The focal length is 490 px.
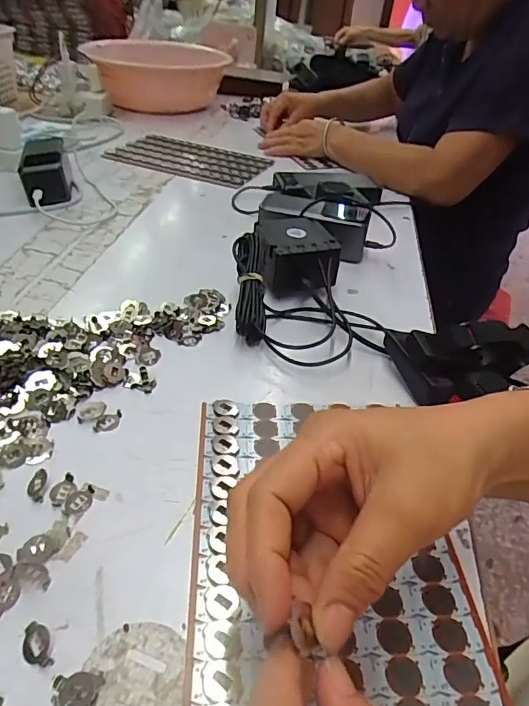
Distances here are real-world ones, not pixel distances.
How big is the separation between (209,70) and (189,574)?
104.3 centimetres

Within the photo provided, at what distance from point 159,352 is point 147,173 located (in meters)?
0.462

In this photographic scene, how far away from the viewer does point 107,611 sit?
25.8 centimetres

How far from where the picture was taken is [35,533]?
0.941ft

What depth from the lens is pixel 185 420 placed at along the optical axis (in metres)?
0.369

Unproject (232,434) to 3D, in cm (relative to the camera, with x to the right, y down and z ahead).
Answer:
(-2.3, 5.9, 35.2)

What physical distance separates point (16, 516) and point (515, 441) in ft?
0.929

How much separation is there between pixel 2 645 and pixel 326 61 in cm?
146.5

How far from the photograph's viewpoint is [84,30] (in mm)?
1451

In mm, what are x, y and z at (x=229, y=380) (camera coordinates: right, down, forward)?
(-29, 23, 405)

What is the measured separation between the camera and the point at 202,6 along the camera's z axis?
1735 millimetres

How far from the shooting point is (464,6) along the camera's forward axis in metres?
0.741

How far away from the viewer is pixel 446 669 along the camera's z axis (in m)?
0.246

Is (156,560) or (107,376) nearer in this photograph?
(156,560)

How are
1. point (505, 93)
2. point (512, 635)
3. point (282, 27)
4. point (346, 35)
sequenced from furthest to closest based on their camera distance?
1. point (346, 35)
2. point (282, 27)
3. point (512, 635)
4. point (505, 93)

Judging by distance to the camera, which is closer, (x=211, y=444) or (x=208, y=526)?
(x=208, y=526)

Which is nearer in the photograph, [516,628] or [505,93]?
[505,93]

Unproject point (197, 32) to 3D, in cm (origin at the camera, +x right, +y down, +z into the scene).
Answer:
(-19.8, -94.6, 143.7)

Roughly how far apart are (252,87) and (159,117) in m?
0.331

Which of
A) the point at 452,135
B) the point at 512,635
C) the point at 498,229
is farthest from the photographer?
the point at 512,635

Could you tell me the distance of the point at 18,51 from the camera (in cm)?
147.7

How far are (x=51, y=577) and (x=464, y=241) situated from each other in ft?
2.634

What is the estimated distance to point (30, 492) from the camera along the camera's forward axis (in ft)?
1.015
